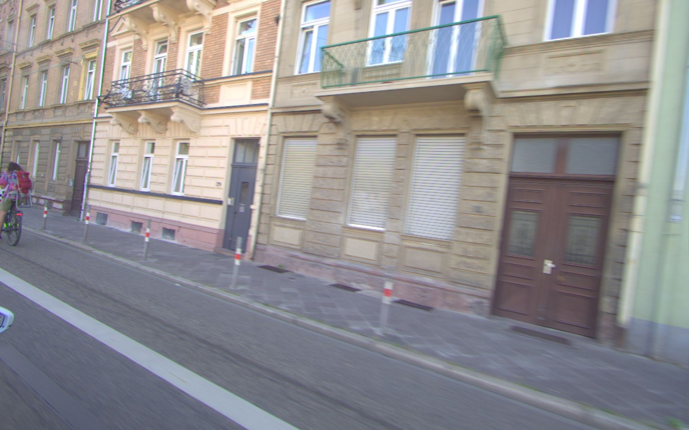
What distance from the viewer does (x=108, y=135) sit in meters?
14.3

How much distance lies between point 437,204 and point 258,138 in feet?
18.1

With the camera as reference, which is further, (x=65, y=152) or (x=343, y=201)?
(x=65, y=152)

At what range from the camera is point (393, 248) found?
7643 mm

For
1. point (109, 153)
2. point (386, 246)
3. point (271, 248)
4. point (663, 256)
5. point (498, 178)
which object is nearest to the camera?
point (663, 256)

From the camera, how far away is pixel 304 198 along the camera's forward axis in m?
9.27

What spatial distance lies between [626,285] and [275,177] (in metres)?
7.80

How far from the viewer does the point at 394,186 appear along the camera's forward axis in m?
7.75

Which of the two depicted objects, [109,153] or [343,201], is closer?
[343,201]

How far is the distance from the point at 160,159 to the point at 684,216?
539 inches

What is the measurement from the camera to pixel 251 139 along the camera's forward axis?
10.4 metres

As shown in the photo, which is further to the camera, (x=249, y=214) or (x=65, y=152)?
(x=65, y=152)

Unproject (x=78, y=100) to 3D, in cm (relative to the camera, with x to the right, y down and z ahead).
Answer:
(-1208, -543, 1602)

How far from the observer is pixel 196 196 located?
1125 cm

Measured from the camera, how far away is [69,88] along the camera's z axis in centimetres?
1670

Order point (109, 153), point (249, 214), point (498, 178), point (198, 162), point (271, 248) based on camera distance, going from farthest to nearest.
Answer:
point (109, 153)
point (198, 162)
point (249, 214)
point (271, 248)
point (498, 178)

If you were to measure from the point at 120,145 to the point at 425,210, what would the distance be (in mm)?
12520

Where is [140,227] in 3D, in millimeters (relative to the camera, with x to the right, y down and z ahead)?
(-7466, 94, 12868)

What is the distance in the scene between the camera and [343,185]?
8.40 meters

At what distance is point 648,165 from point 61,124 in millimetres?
21524

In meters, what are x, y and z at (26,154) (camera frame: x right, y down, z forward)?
(-17.20, -3.66, 19.06)

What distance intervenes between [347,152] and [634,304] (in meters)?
6.00

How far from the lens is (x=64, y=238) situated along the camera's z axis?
9.93m
